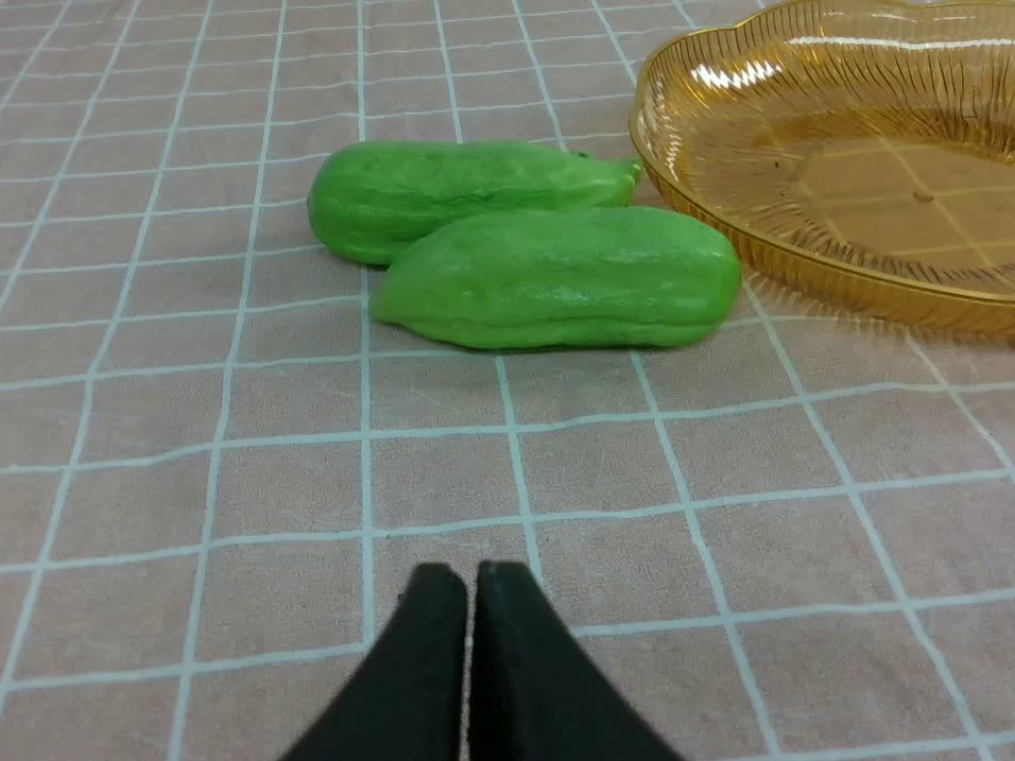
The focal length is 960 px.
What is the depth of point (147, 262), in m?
0.39
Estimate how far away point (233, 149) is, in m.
0.46
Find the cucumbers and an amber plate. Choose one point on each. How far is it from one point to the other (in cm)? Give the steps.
Cucumbers: at (465, 192), depth ≈ 35.4 cm
Amber plate: at (825, 272), depth ≈ 31.8 cm
Offset in the image plane ≈ 12.3 cm
Depth offset = 35.4 - 31.8 = 3.6 cm
Total distance = sqrt(offset in the image plane^2 + depth offset^2) = sqrt(12.3^2 + 3.6^2) = 12.8 cm
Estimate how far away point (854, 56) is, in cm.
44.4
